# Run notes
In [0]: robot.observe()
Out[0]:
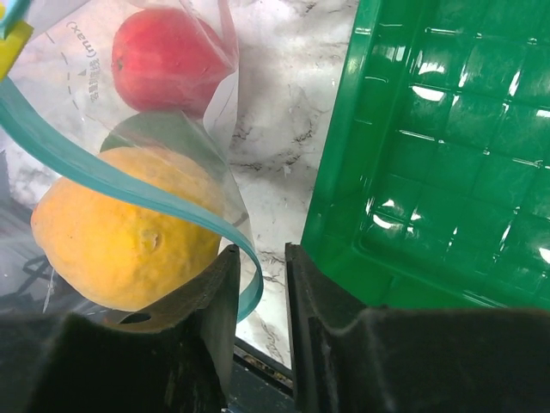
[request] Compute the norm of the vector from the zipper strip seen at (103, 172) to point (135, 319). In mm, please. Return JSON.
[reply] {"result_mm": 49}
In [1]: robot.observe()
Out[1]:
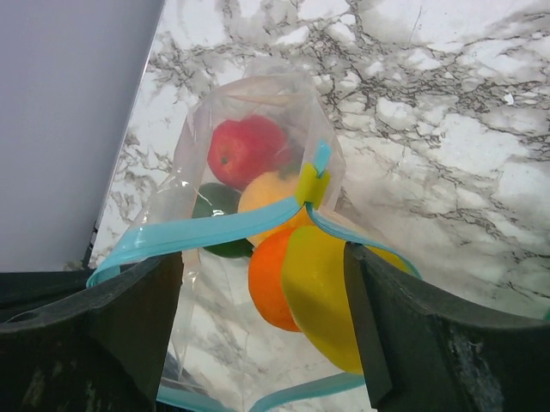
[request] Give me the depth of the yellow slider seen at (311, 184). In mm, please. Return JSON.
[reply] {"result_mm": 135}
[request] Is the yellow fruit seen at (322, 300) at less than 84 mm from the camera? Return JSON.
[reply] {"result": false}
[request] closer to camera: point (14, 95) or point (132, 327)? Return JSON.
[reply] {"result": "point (132, 327)"}
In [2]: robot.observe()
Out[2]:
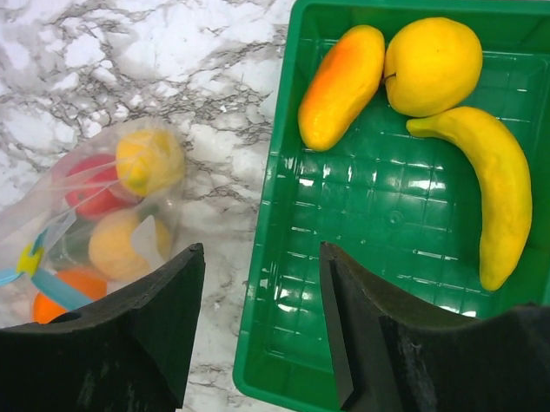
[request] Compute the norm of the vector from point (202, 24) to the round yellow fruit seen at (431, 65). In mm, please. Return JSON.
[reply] {"result_mm": 257}
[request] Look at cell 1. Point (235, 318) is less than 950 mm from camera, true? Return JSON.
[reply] {"result": true}
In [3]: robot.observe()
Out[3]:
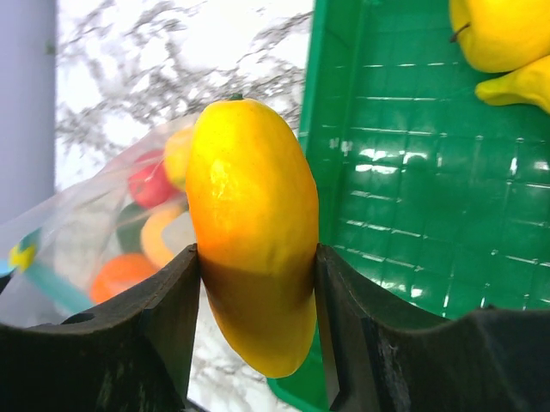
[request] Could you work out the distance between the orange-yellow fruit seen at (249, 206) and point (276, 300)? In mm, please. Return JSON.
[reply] {"result_mm": 38}
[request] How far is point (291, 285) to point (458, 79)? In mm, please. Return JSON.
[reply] {"result_mm": 226}
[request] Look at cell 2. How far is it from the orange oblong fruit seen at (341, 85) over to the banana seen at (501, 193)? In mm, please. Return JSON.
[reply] {"result_mm": 153}
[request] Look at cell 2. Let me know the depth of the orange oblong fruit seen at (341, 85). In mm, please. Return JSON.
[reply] {"result_mm": 292}
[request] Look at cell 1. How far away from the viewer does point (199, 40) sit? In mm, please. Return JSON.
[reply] {"result_mm": 440}
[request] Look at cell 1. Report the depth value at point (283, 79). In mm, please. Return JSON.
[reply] {"result_mm": 352}
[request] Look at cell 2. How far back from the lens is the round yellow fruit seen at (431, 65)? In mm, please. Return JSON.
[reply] {"result_mm": 259}
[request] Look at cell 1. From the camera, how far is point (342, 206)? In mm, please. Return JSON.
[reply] {"result_mm": 319}
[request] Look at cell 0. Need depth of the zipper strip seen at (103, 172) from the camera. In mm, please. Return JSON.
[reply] {"result_mm": 99}
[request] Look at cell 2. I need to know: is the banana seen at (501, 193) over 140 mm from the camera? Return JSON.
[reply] {"result": true}
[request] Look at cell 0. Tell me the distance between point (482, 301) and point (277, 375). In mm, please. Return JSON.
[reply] {"result_mm": 198}
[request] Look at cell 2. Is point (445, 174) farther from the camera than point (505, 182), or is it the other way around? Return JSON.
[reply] {"result": "point (445, 174)"}
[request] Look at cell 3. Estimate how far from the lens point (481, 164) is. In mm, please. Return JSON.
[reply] {"result_mm": 251}
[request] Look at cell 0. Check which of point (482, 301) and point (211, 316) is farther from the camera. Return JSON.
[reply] {"result": "point (482, 301)"}
